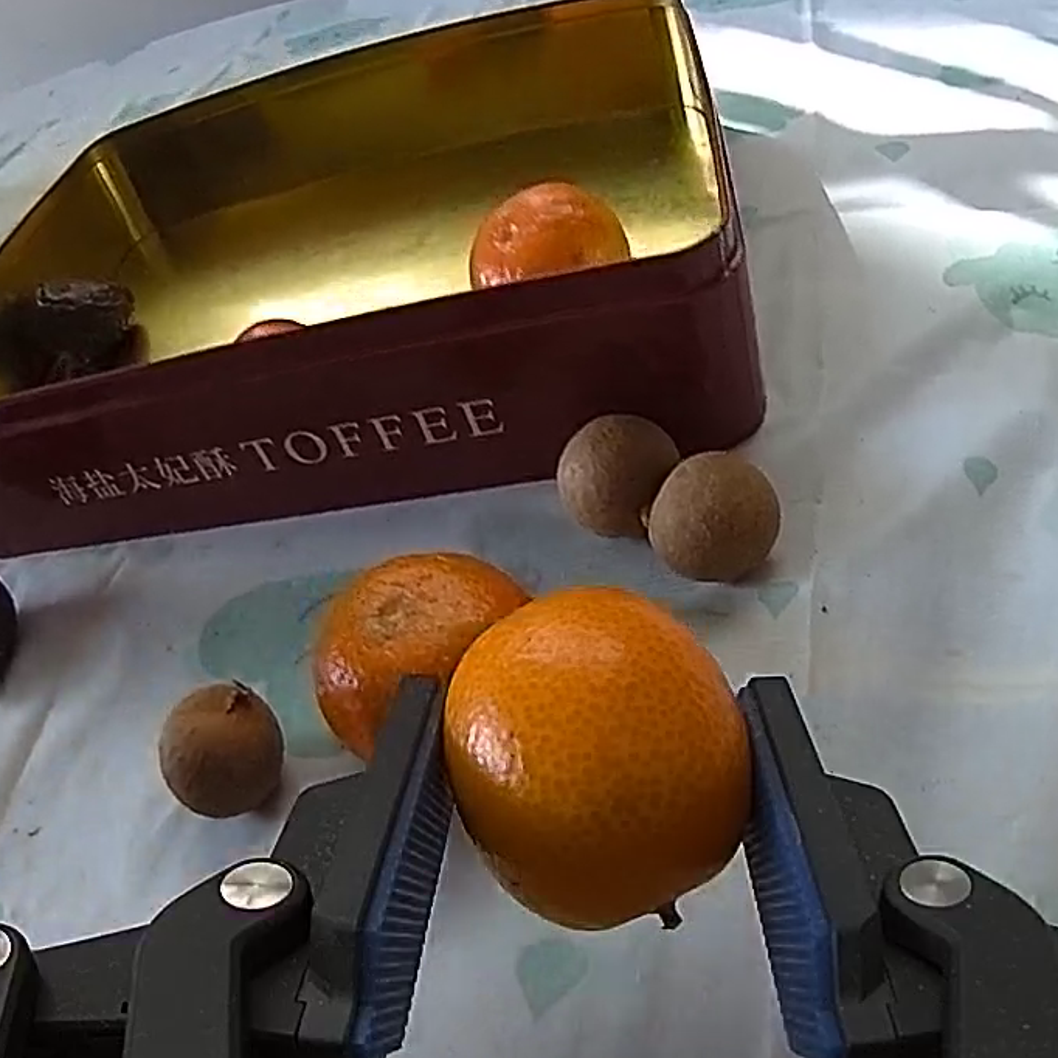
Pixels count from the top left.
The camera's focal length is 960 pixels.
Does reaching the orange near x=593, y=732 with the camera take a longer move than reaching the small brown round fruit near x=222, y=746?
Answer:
no
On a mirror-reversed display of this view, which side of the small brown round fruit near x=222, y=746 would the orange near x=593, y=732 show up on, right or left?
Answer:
left
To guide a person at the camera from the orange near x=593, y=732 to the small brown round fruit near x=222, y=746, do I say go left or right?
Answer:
left
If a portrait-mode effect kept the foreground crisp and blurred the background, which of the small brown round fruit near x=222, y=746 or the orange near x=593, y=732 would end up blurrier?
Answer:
the small brown round fruit
